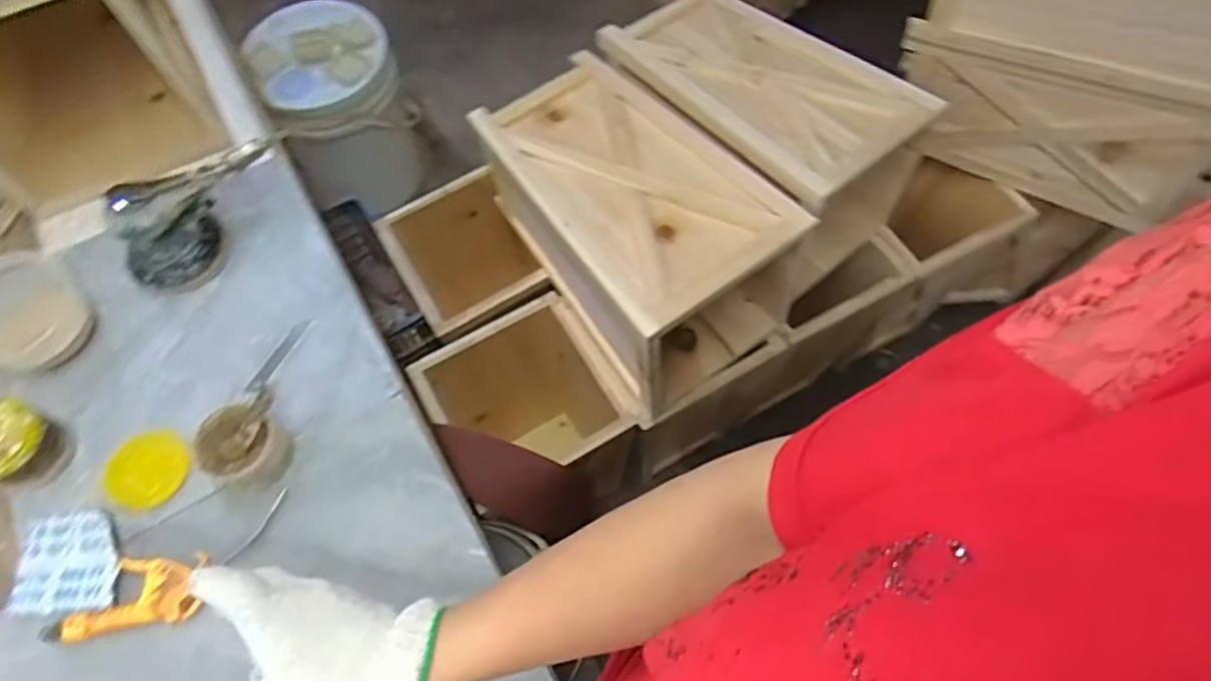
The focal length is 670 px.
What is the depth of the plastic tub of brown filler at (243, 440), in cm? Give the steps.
Edge pixels: (192, 444), (294, 444)
Actual size ≈ 10.4 cm
Size in pixels = 294 − 192 = 102 px
Depth = focal length × actual size ÷ size in pixels = 670 × 10.4 ÷ 102 = 68.3 cm
